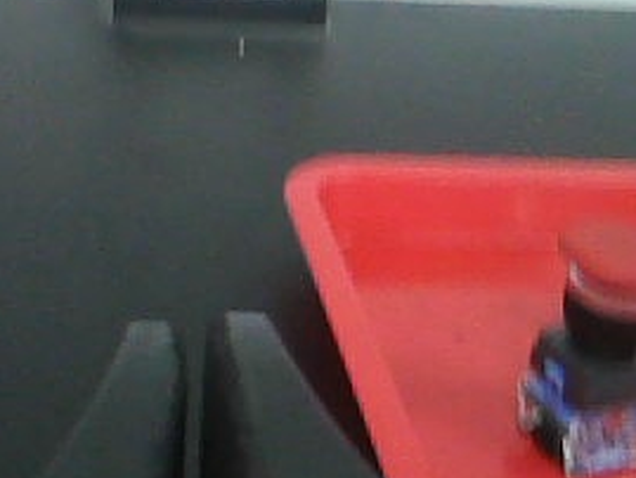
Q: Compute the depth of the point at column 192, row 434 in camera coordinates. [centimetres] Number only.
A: 40.4
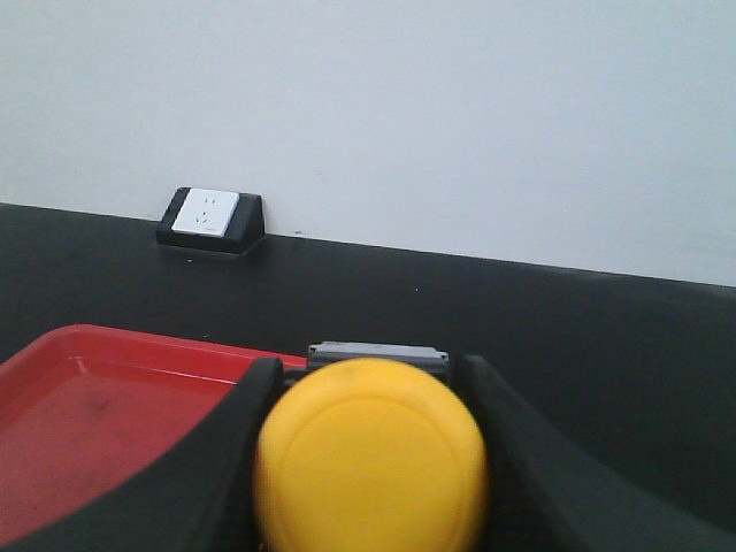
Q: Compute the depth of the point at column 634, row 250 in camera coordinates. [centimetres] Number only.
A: 81.8
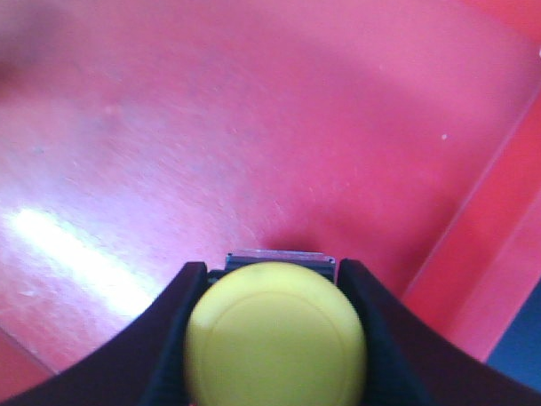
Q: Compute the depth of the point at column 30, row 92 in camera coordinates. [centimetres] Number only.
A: 20.6
